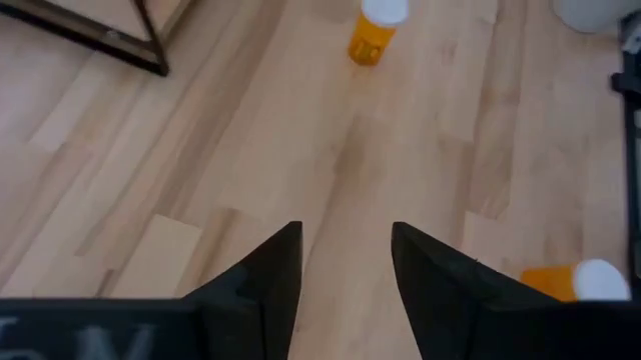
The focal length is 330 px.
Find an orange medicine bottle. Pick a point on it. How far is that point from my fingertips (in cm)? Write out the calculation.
Where the fingertips would meet: at (352, 240), depth ≈ 11.0 cm
Orange medicine bottle: at (368, 50), depth ≈ 34.0 cm
Forward = object depth - fingertip depth = 34.0 - 11.0 = 23.0 cm
Right of the fingertips ≈ 3.8 cm
Down from the fingertips ≈ -15.9 cm
Distance = sqrt(forward^2 + right^2 + down^2) = sqrt(23.0^2 + 3.8^2 + (-15.9)^2) = 28.2 cm
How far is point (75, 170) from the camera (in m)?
0.268
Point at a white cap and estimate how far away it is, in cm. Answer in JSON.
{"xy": [599, 284], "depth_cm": 26.1}
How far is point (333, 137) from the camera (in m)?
0.325
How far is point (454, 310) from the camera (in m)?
0.069
